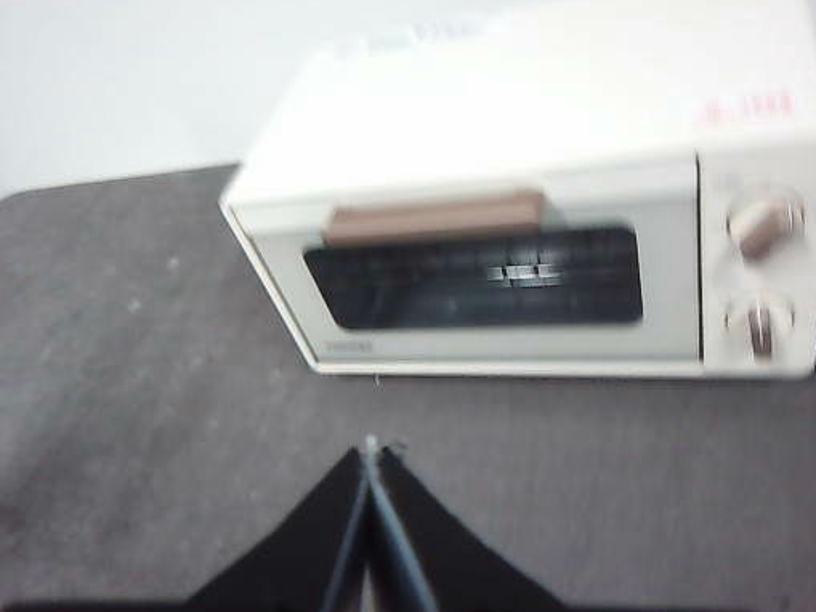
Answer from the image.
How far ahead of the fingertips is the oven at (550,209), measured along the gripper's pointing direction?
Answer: 12.0 in
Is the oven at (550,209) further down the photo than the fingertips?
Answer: No
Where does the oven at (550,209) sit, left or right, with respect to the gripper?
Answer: Right
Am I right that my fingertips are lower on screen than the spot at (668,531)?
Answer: No
